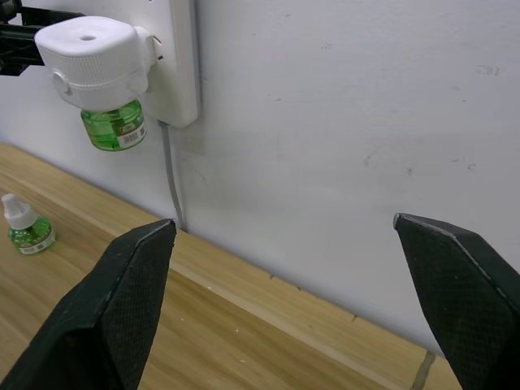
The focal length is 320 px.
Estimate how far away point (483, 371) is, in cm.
6.4
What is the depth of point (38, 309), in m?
0.33
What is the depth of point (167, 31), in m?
0.24
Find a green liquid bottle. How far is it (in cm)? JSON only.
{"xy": [114, 130], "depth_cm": 23.4}
